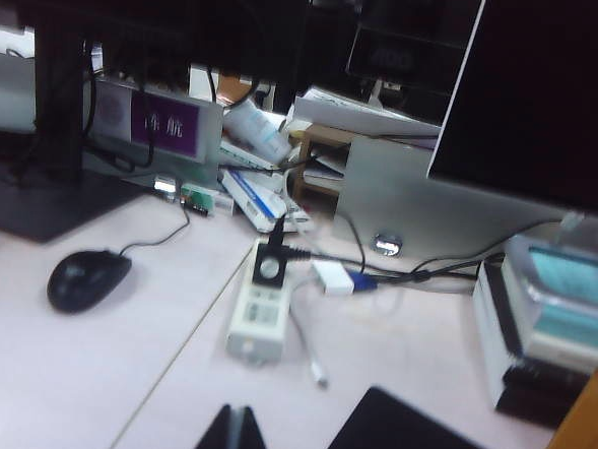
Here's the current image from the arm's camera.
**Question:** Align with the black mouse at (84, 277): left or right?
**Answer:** left

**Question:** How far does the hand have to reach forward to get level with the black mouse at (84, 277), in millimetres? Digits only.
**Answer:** 339

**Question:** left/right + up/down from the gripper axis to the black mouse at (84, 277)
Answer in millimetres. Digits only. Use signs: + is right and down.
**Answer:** (-204, 205)

